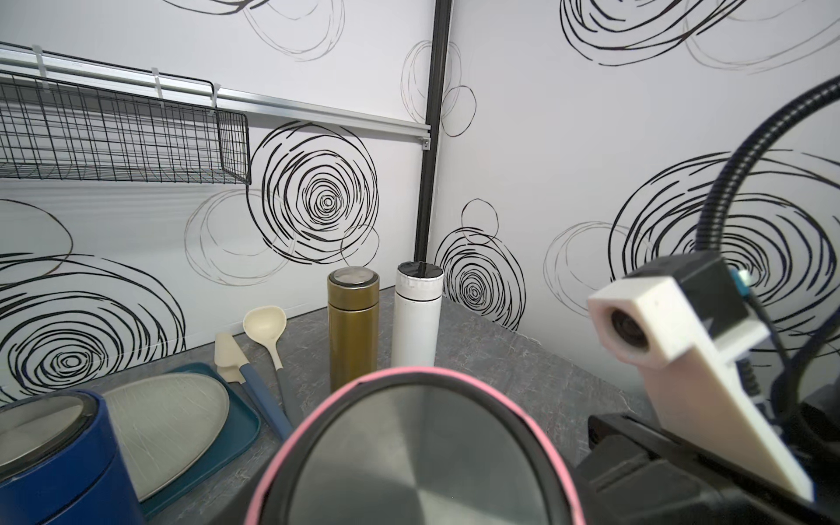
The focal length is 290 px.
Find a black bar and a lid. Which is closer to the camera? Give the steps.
Black bar: at (421, 243), depth ≈ 93.3 cm
Lid: at (418, 276), depth ≈ 36.5 cm
Depths: 36.5 < 93.3
Closer: lid
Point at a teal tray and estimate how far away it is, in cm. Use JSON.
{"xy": [240, 429], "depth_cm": 40.1}
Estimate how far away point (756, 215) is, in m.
0.437
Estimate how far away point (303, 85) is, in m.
0.591
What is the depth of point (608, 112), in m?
0.544
